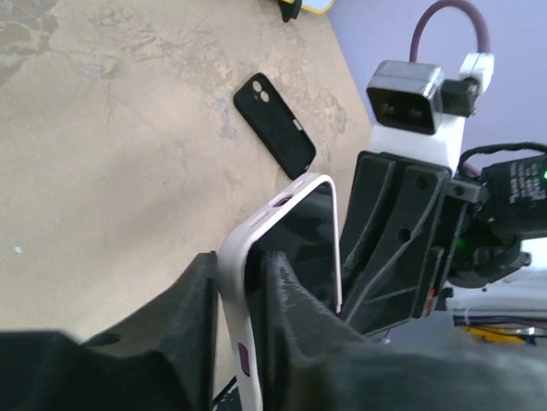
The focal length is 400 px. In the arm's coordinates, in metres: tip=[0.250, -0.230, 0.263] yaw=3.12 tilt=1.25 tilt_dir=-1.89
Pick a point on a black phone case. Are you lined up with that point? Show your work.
Black phone case: pixel (274, 124)
Where the gripper would land, going straight down: (48, 291)
Error right in the image ~ 0.254 m
Error up in the image ~ 0.238 m
Image right, in the arm's axes = (cos(yaw), sin(yaw)) = (cos(3.12), sin(3.12)) = (-1.000, 0.022)
Image up, in the arm's axes = (-sin(yaw), cos(yaw)) = (-0.022, -1.000)
Move = error right * image right + error up * image up = 0.254 * (-1.000, 0.022) + 0.238 * (-0.022, -1.000) = (-0.259, -0.232) m
New position = tip + move = (0.250, -0.230) + (-0.259, -0.232) = (-0.009, -0.462) m
Distance to move = sqrt((-0.259)**2 + (-0.232)**2) = 0.348 m
Lined up (within 0.02 m)? 0.348 >= 0.02, so no
